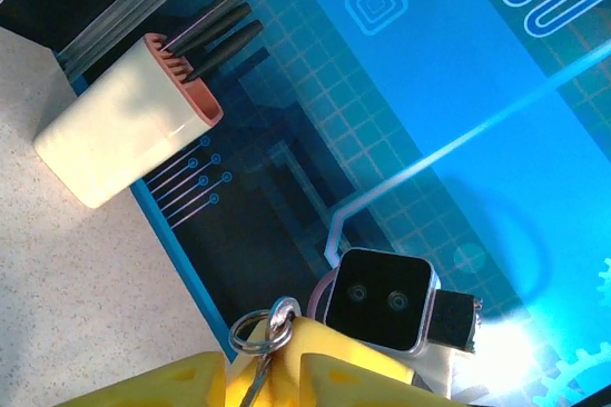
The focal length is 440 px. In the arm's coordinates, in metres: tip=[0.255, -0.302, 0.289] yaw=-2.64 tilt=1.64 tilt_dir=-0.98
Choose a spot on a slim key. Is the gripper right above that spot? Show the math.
Slim key: pixel (250, 395)
Going straight down, the gripper lands: below the picture
Gap right in the picture ≈ 0.006 m
Gap up in the picture ≈ 0.004 m
Picture right, in the arm's axes = (cos(yaw), sin(yaw)) = (cos(-2.64), sin(-2.64)) = (-0.877, -0.481)
Picture up, in the arm's axes = (-sin(yaw), cos(yaw)) = (0.481, -0.877)
Move = gap right × picture right + gap up × picture up = 0.006 × (-0.877, -0.481) + 0.004 × (0.481, -0.877) = (-0.003, -0.006) m
New position = tip + move = (0.255, -0.302) + (-0.003, -0.006) = (0.252, -0.308) m
Length of the move = √((-0.003)² + (-0.006)²) = 0.007 m
Lined up (within 0.02 m)? 0.007 < 0.02, so yes
